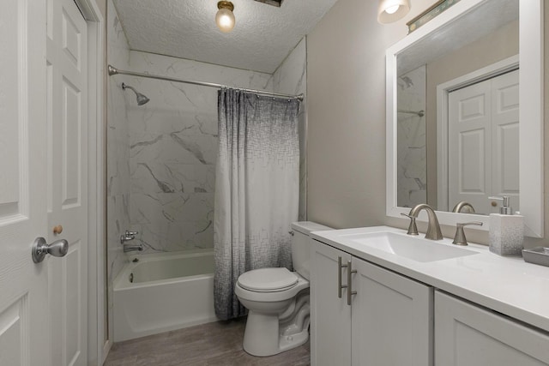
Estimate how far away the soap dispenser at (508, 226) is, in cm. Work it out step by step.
Edges: (505, 196), (505, 256)
Physical span ≈ 19.2 cm
Span in pixels = 256 − 196 = 60 px
Focal length ≈ 250 px
Distance = focal length × physical span / span in pixels = 250 × 19.2 / 60 = 80.0 cm
